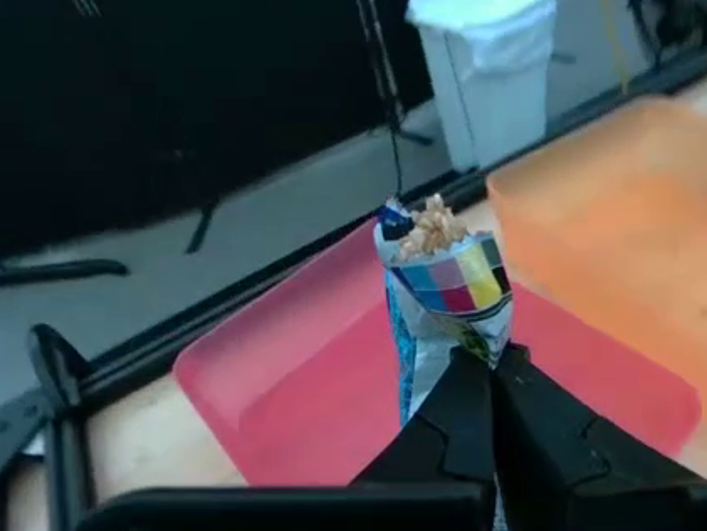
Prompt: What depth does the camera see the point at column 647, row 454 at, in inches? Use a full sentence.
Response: The range from the camera to the point at column 647, row 454 is 2.4 in.

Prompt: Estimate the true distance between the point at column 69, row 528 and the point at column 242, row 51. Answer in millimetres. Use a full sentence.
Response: A string stretched from the point at column 69, row 528 to the point at column 242, row 51 would measure 1936 mm.

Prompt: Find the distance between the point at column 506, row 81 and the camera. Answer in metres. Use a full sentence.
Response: Measured from the camera, the point at column 506, row 81 is 1.554 m away.

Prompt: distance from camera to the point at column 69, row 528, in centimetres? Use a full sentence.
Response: From where the picture was taken, the point at column 69, row 528 is about 34.4 cm away.

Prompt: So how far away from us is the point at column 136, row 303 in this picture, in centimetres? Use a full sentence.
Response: Along the camera's viewing axis, the point at column 136, row 303 is 196.8 cm out.

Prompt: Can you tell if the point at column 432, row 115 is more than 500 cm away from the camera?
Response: no

